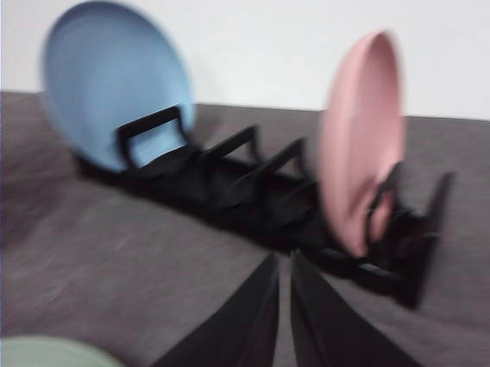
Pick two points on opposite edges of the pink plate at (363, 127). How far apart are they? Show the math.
Physical size ≈ 17.3 cm
Opposite edges: (356, 256), (367, 35)
Size in the image = √((367 - 356)² + (256 - 35)²) = 221 px
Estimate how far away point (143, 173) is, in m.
0.45
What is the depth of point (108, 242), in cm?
37.3
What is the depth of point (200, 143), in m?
0.58
